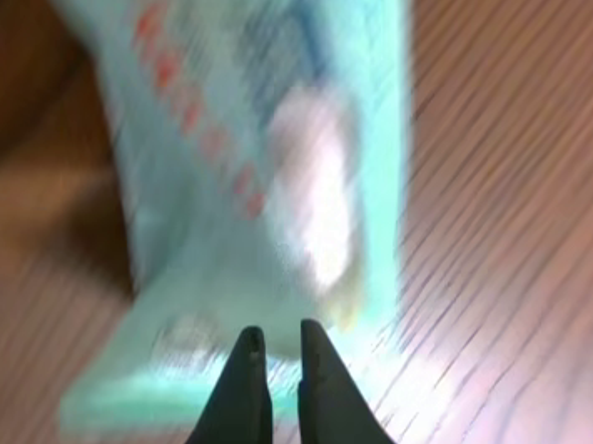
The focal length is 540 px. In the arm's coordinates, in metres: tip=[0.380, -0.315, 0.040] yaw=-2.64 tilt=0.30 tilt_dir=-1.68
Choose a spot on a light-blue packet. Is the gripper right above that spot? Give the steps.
Light-blue packet: at (231, 4)
Where the gripper would land: (237, 270)
Gap right in the picture ≈ -0.002 m
Gap up in the picture ≈ 0.065 m
Picture right, in the arm's axes = (cos(yaw), sin(yaw)) = (cos(-2.64), sin(-2.64)) = (-0.877, -0.481)
Picture up, in the arm's axes = (-sin(yaw), cos(yaw)) = (0.481, -0.877)
Move = gap right * picture right + gap up * picture up = -0.002 * (-0.877, -0.481) + 0.065 * (0.481, -0.877) = (0.033, -0.056) m
Target = tip + move = (0.380, -0.315) + (0.033, -0.056) = (0.413, -0.371) m
Length of the move = sqrt(0.033^2 + (-0.056)^2) = 0.065 m
Lined up (within 0.02 m)? 0.065 >= 0.02, so no
